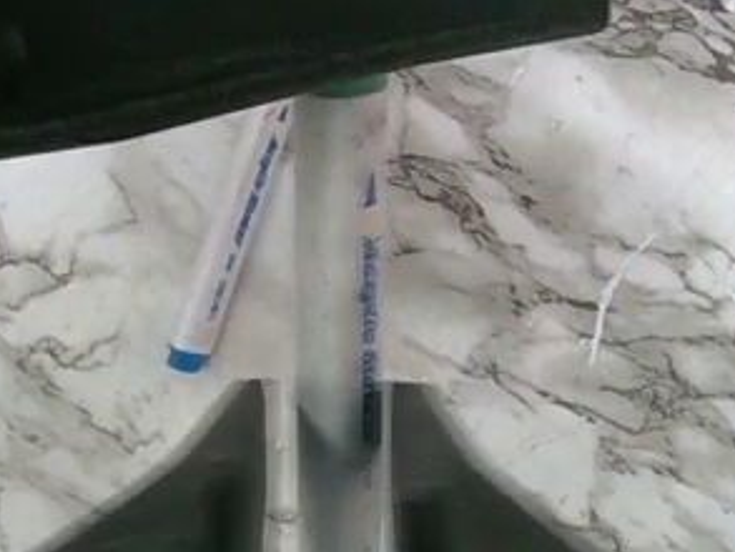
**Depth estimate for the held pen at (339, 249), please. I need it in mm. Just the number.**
133

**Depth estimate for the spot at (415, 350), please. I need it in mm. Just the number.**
279

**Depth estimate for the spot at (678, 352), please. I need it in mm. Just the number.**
263

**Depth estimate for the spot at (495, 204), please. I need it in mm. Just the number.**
273

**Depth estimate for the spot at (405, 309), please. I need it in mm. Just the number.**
279

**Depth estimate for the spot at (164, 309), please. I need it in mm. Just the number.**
296

